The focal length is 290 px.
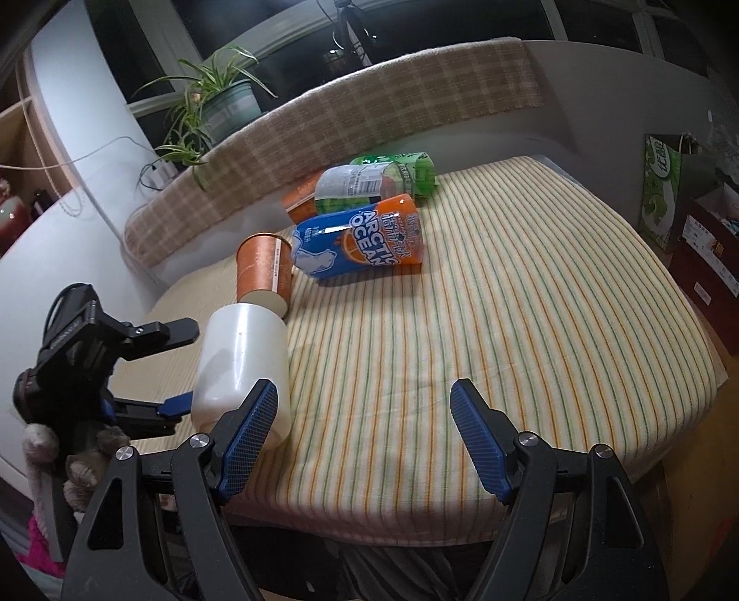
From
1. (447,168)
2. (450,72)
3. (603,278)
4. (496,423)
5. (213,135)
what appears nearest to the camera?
(496,423)

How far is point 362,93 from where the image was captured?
33.4 centimetres

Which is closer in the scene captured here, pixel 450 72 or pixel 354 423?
pixel 354 423

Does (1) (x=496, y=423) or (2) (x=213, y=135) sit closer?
(1) (x=496, y=423)

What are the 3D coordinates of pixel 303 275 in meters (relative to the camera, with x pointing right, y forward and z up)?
(-0.071, 0.328, 0.037)

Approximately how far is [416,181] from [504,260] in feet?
0.54

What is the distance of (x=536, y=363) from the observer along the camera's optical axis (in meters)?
0.15

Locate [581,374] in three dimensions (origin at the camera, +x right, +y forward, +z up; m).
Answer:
(0.132, 0.131, -0.040)

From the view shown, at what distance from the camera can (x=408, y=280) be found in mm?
252

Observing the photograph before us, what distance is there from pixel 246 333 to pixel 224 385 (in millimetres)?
46

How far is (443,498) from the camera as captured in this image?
122 millimetres

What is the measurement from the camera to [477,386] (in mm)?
160

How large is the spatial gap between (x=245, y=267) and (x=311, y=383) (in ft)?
0.46

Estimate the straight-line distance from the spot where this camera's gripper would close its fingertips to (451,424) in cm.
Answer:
6.3

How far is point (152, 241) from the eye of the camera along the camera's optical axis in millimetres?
522

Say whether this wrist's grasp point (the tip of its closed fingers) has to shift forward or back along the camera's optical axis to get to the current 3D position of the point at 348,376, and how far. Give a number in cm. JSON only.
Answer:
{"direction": "forward", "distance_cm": 7.7}

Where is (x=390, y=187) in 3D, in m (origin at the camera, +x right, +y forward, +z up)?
(0.028, 0.275, 0.124)

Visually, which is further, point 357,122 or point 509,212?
point 357,122

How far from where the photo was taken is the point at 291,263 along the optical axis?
0.31 m

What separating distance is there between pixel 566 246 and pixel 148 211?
0.72m

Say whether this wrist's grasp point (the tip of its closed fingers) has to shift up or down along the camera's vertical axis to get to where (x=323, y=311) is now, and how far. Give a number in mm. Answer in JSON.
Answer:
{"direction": "up", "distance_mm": 32}

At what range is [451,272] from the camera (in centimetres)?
23.8

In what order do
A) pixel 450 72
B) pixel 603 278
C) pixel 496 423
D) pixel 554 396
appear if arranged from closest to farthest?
pixel 496 423 → pixel 554 396 → pixel 603 278 → pixel 450 72

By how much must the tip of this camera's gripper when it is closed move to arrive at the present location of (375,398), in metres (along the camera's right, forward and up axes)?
(0.007, 0.055, -0.025)

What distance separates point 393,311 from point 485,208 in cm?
16.7

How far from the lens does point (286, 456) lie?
17.5cm

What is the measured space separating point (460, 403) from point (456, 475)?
6.1 cm
